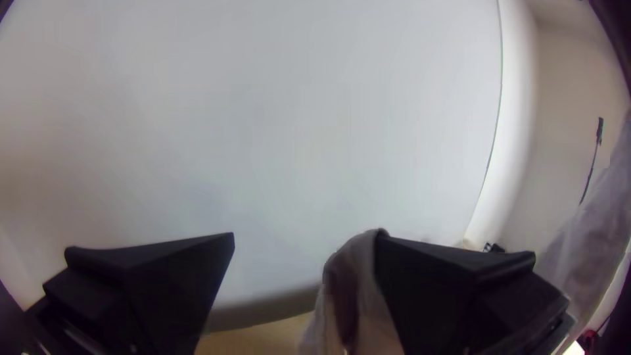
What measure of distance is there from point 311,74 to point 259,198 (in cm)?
25.6

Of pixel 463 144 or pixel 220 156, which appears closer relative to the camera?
pixel 220 156

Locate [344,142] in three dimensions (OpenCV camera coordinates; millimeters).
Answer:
(91, -79, 454)

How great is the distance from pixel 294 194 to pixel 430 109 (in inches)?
16.32

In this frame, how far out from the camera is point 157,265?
5.1 centimetres

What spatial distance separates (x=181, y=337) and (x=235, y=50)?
385 mm

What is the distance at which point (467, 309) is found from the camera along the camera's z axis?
0.041 m

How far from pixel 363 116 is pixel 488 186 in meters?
0.876

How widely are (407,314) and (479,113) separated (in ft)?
2.771

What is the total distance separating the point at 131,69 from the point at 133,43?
48mm

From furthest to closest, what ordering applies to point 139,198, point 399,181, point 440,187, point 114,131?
point 440,187 → point 399,181 → point 139,198 → point 114,131

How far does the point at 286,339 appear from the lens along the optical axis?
1.326 ft

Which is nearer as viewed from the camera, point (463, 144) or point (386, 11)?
point (386, 11)

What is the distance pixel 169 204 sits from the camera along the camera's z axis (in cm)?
38.0

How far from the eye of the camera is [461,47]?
460mm

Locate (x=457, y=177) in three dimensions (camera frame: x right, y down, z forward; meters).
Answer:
(0.555, -0.014, 0.661)

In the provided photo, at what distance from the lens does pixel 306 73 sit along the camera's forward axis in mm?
375

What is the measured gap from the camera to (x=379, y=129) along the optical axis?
471 mm

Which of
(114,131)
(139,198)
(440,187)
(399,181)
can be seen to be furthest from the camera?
(440,187)

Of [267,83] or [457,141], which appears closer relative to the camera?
[267,83]

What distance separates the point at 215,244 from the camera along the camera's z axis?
0.086 meters

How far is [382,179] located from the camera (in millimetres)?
530

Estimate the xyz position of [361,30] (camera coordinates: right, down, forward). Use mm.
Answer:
(125, -303, 369)
